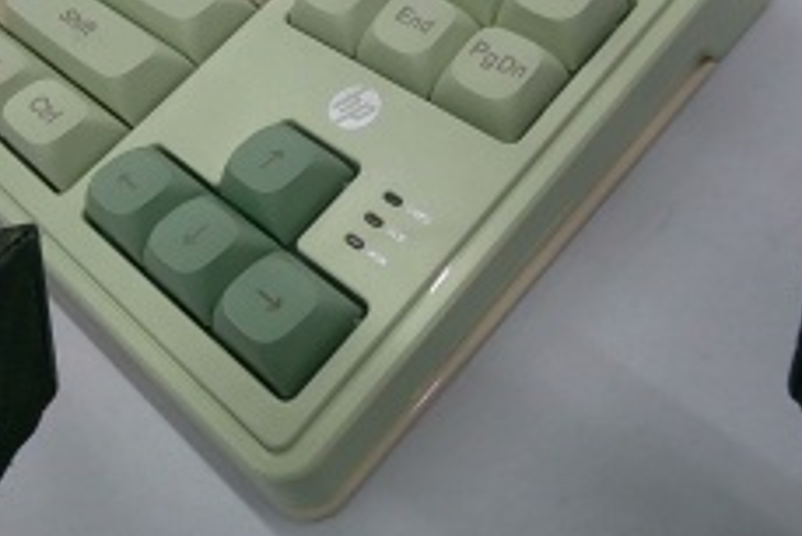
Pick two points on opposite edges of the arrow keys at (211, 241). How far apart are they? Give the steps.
True size: about 1.7 cm
Endpoints: (168, 290), (236, 215)
Size in pixels = sqrt((236 - 168)^2 + (290 - 215)^2) = 101 px
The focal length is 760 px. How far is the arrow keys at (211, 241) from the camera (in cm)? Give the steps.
Depth = focal length * true size / size in pixels = 760 * 1.7 / 101 = 12.8 cm
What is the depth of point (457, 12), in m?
0.14
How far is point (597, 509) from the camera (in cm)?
11.9
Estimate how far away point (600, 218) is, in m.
0.15
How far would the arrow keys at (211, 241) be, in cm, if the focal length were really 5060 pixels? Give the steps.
Depth = focal length * true size / size in pixels = 5060 * 1.7 / 101 = 85.2 cm
